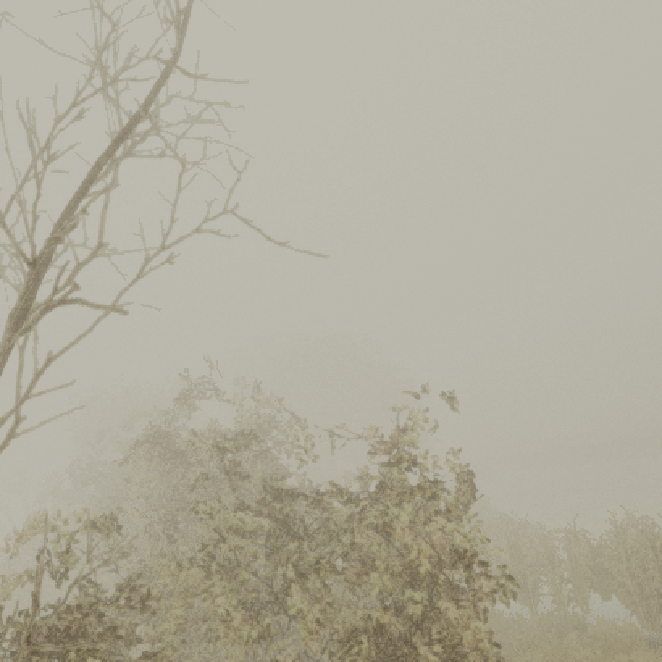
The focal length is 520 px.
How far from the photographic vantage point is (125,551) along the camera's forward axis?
6.44 meters

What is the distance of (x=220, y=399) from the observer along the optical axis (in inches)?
454

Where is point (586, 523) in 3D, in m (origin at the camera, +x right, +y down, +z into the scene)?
(12.42, 9.22, 25.27)

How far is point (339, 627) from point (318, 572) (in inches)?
29.7

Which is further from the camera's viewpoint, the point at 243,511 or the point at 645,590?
the point at 645,590

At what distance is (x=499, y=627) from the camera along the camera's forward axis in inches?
513

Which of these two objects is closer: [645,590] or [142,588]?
[142,588]

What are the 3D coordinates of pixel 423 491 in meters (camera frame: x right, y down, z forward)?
(1.29, 2.14, 7.20)

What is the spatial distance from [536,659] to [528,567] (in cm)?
436

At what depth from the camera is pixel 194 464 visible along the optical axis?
442 inches

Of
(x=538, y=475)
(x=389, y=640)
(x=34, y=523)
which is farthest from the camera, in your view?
(x=538, y=475)

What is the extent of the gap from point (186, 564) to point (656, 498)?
28189mm

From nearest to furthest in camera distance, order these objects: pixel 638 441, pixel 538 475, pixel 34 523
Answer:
pixel 34 523, pixel 638 441, pixel 538 475

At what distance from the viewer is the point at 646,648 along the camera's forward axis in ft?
33.1

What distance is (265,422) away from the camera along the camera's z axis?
1214 centimetres

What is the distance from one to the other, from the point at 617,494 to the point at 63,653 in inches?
1275

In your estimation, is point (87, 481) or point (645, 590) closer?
point (645, 590)
